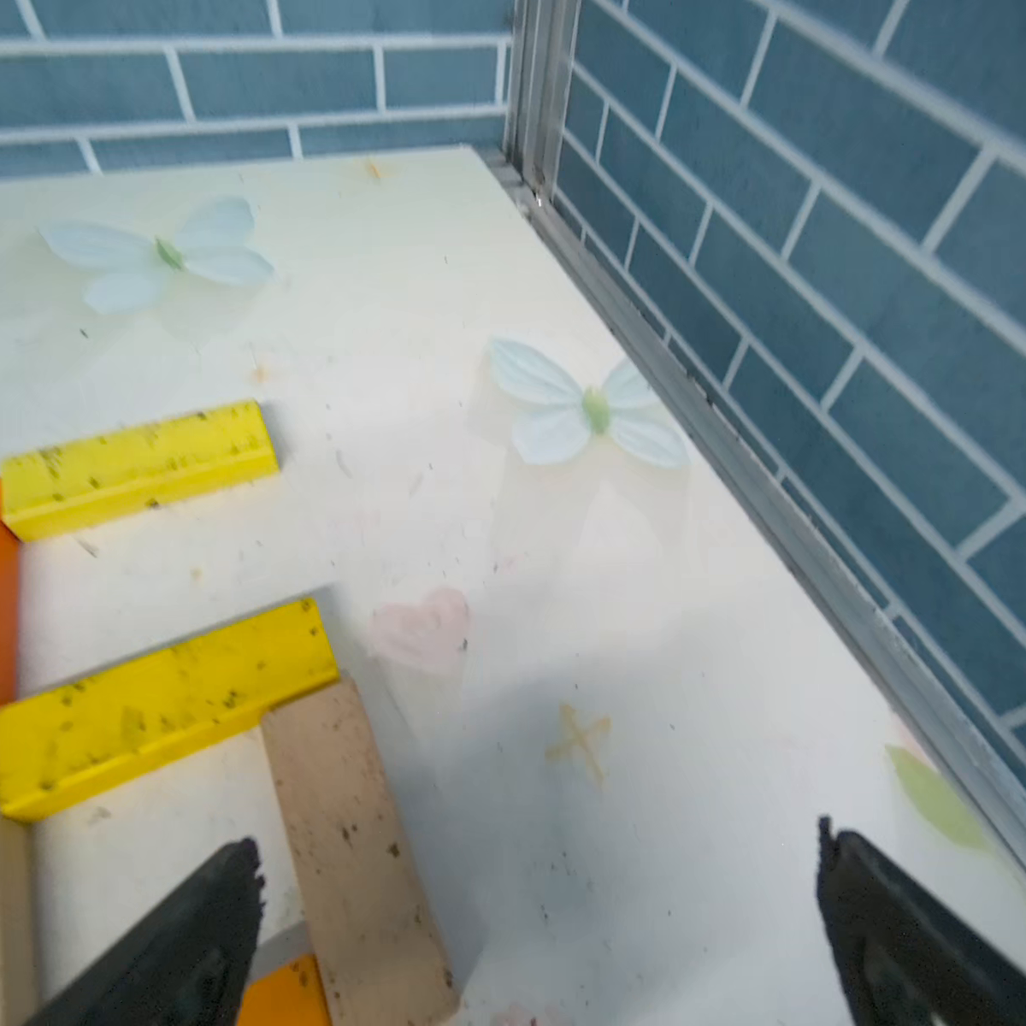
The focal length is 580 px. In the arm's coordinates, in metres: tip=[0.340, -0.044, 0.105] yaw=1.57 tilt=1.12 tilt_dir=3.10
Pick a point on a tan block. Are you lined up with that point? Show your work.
Tan block: pixel (354, 845)
Where the gripper would land if lowered vertically: (497, 924)
Offset right in the image: about -0.042 m
Offset up in the image: about 0.015 m
Image right, in the arm's axes = (cos(yaw), sin(yaw)) = (cos(1.57), sin(1.57)) = (0.001, 1.000)
Image up, in the arm's axes = (-sin(yaw), cos(yaw)) = (-1.000, 0.001)
Move = offset right * image right + offset up * image up = -0.042 * (0.001, 1.000) + 0.015 * (-1.000, 0.001) = (-0.015, -0.042) m
Goal = tip + move = (0.340, -0.044) + (-0.015, -0.042) = (0.325, -0.086) m
Length of the move = sqrt((-0.015)^2 + (-0.042)^2) = 0.045 m
Lined up (within 0.02 m)? 0.045 >= 0.02, so no
